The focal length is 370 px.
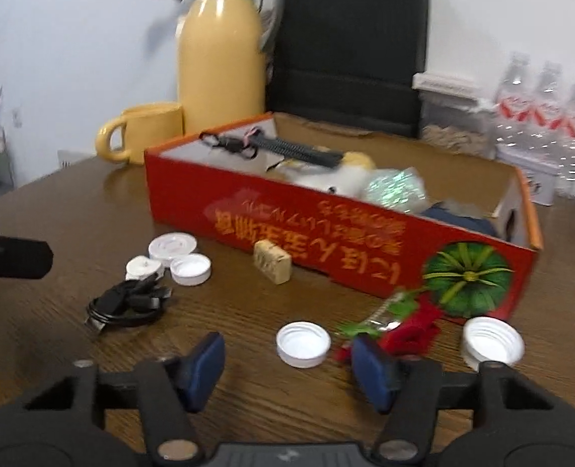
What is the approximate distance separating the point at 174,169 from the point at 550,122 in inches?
22.57

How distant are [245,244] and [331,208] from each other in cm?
8.8

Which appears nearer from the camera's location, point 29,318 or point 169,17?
point 29,318

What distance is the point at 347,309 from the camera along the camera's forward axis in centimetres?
24.9

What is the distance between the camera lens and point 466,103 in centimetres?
46.7

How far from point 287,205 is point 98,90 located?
1017mm

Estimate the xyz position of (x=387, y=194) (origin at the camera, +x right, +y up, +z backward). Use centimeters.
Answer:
(8.5, 3.4, -31.1)

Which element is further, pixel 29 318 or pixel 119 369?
pixel 29 318

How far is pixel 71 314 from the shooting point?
22.6 cm

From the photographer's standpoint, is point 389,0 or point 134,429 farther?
point 389,0

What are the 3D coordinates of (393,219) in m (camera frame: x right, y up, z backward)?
(0.066, 0.009, -0.228)

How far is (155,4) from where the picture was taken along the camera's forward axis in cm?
78.6

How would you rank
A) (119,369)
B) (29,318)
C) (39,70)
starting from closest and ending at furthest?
1. (119,369)
2. (29,318)
3. (39,70)

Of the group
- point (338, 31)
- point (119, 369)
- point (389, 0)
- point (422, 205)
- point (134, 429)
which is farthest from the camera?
point (338, 31)

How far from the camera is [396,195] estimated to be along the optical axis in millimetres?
308

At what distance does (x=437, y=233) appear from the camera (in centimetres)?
21.6

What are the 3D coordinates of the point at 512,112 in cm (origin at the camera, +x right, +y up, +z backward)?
(36.9, 20.3, -51.3)

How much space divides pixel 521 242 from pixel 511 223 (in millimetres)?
84

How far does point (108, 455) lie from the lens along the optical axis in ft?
0.159

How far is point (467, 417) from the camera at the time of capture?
0.530 ft

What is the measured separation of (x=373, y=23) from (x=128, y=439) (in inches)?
23.65

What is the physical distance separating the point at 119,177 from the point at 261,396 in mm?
391

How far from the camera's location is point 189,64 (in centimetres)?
51.2
